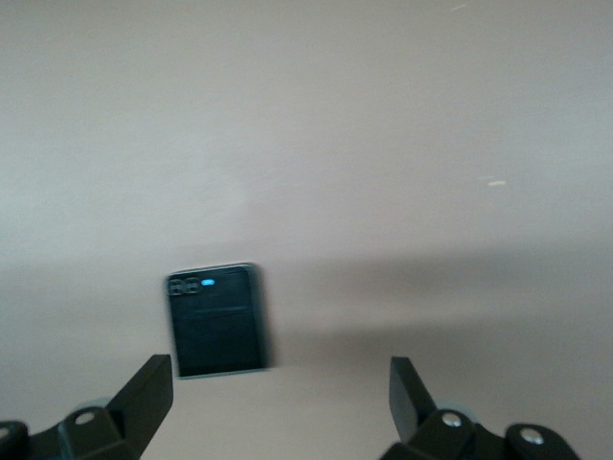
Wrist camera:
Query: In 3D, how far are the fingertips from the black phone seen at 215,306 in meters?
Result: Approximately 0.145 meters
